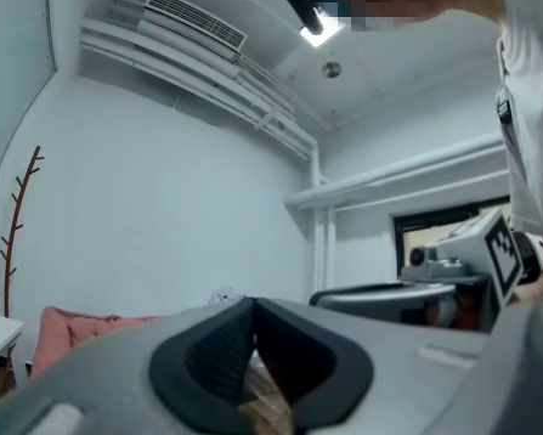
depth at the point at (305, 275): 248.5 centimetres.
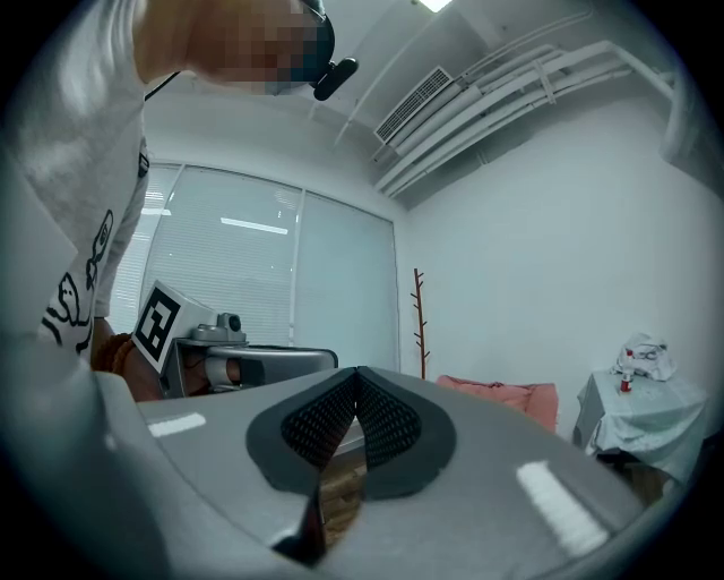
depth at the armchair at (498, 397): 60.1 centimetres.
